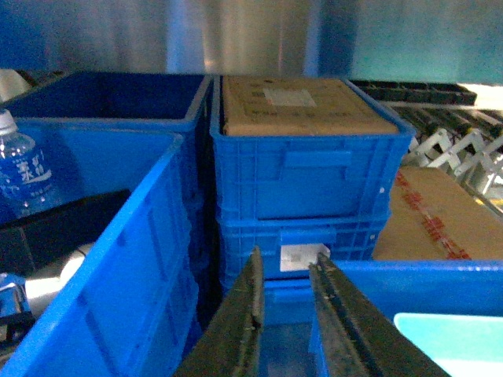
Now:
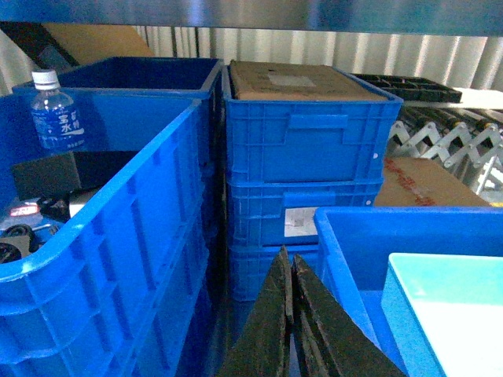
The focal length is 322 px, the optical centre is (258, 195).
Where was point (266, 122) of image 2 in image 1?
[258, 158]
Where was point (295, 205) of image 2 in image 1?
[291, 243]
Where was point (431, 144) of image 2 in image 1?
[441, 152]
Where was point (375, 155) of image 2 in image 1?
[381, 190]
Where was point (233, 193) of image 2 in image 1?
[223, 231]
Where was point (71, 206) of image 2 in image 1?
[28, 283]
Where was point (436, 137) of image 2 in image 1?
[447, 144]
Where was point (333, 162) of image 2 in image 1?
[334, 198]
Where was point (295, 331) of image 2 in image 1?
on the gripper
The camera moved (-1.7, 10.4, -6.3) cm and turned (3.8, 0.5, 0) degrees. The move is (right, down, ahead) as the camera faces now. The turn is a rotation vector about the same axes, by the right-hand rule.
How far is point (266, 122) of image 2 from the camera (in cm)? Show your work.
Same point in image 1: (258, 158)
Lens distortion: small
Without the rotation = (258, 158) rotated by (-3.8, -0.5, 0) degrees = (255, 180)
Parallax in y = 180 - 122 = 58 px
Pixels from centre = 180 - 195 = -15 px
Depth = (focal length · move down - pixels from centre · move ahead) / parallax = (322 · 10.4 - (-15) · (-6.3)) / 58 = (3348.8 - 94.5) / 58 = 3254.3 / 58 = 56.1 cm
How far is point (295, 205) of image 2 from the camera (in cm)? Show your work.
Same point in image 1: (291, 243)
Lens distortion: small
Without the rotation = (291, 243) rotated by (-3.8, -0.5, 0) degrees = (289, 265)
Parallax in y = 265 - 205 = 60 px
Pixels from centre = 265 - 195 = 70 px
Depth = (focal length · move down - pixels from centre · move ahead) / parallax = (322 · 10.4 - 70 · (-6.3)) / 60 = (3348.8 - (-441)) / 60 = 3789.8 / 60 = 63.2 cm
